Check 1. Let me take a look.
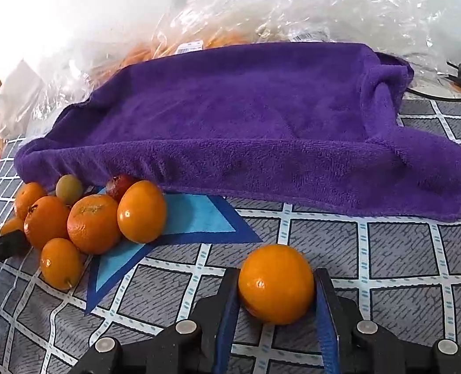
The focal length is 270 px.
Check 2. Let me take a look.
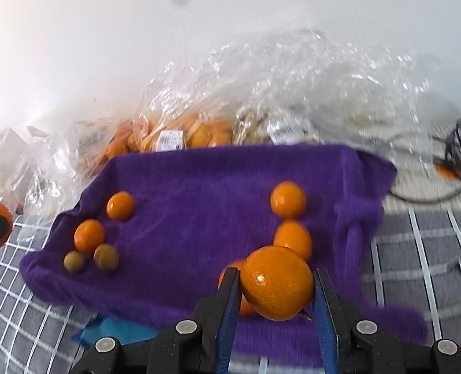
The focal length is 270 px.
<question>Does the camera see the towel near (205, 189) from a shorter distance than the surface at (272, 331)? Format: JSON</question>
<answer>{"estimate": false}</answer>
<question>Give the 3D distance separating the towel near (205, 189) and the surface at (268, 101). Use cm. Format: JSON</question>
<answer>{"estimate_cm": 15}</answer>
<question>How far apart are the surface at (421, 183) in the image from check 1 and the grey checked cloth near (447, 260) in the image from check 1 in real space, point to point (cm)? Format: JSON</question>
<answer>{"estimate_cm": 4}</answer>
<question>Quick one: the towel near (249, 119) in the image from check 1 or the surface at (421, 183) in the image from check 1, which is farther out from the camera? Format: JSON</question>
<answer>{"estimate": "towel near (249, 119) in the image from check 1"}</answer>
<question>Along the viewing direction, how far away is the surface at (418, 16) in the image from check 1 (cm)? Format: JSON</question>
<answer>{"estimate_cm": 25}</answer>
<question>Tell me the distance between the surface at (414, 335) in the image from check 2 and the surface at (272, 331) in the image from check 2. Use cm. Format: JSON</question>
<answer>{"estimate_cm": 9}</answer>
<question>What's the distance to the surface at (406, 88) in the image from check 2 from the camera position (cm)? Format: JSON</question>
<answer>{"estimate_cm": 27}</answer>
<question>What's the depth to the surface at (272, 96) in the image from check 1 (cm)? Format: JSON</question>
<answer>{"estimate_cm": 25}</answer>
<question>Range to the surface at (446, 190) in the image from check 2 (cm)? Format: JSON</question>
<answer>{"estimate_cm": 23}</answer>
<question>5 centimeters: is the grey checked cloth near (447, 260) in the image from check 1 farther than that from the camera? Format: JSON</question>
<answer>{"estimate": true}</answer>
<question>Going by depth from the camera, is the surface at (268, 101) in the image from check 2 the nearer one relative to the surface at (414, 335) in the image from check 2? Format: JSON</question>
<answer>{"estimate": false}</answer>
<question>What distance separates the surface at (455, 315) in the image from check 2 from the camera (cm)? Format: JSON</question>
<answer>{"estimate_cm": 13}</answer>
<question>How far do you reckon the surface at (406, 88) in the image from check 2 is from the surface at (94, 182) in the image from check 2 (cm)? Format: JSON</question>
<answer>{"estimate_cm": 43}</answer>
